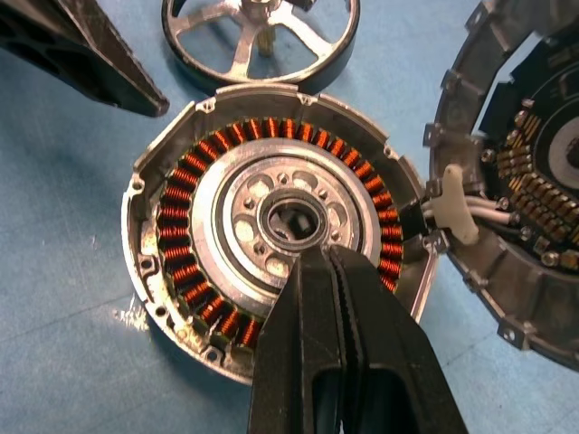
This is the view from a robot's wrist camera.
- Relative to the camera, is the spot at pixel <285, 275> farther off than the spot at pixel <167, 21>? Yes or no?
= no
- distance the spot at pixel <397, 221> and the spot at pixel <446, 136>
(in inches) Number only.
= 1.3
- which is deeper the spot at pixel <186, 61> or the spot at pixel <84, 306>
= spot at pixel <186, 61>
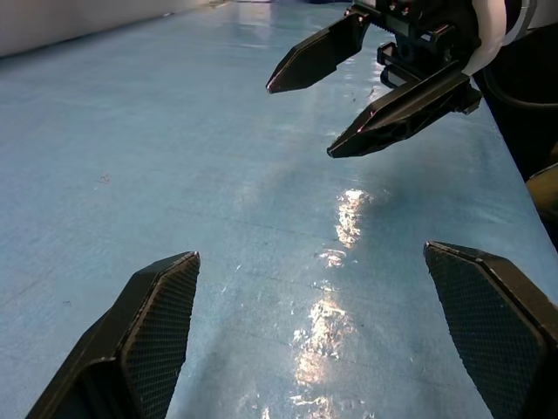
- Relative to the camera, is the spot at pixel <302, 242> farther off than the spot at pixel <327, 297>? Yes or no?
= yes
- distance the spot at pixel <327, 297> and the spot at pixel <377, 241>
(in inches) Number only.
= 1.9
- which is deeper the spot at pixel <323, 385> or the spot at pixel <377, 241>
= spot at pixel <377, 241>
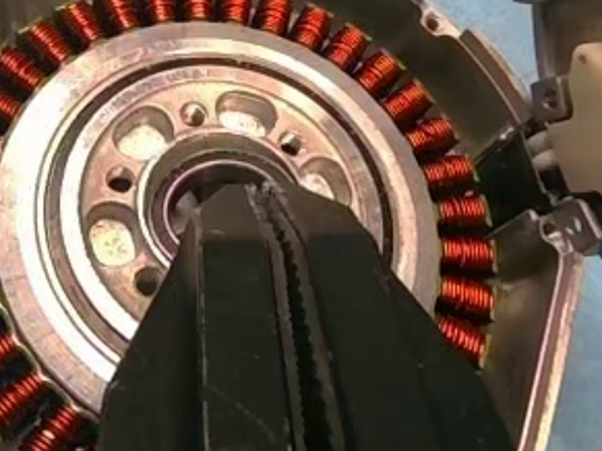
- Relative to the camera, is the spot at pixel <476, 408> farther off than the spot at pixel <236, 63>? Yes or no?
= no
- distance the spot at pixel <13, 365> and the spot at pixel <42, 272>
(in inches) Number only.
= 0.5
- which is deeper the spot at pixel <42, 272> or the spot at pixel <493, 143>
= spot at pixel <493, 143>
